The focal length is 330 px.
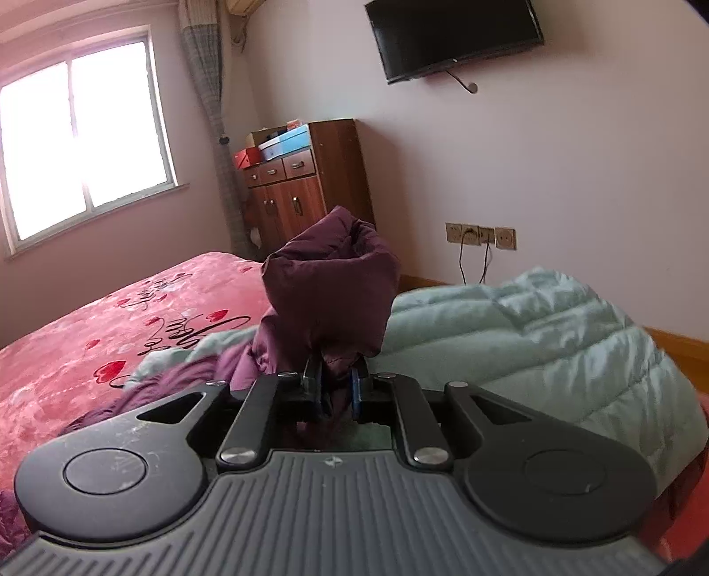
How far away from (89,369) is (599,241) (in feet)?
4.61

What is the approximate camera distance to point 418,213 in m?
1.39

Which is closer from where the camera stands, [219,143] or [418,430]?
[418,430]

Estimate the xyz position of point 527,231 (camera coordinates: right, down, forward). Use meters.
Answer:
(0.619, -0.245, 1.029)

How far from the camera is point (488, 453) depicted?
56mm

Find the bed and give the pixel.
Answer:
(89,319)

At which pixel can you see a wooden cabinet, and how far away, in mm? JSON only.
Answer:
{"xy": [306, 195], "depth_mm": 1511}

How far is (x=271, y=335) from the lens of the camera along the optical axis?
117 mm

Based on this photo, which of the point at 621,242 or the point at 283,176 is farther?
the point at 283,176

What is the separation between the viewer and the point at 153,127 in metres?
1.62

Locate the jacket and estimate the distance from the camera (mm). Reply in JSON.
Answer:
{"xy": [330, 283], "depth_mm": 112}

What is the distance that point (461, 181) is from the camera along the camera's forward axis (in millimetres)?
1154

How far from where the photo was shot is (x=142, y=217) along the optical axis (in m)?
1.65

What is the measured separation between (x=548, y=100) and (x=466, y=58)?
298 mm

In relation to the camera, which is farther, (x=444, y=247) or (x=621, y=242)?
(x=444, y=247)

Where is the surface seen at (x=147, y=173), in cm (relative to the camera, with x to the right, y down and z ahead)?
(-130.4, -81.4, 167.8)

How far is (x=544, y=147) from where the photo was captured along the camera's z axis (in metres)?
0.84

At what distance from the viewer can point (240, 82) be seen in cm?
179.6

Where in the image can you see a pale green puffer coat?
[531, 328]

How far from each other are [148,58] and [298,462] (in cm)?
253.6

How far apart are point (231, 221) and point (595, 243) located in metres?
1.99
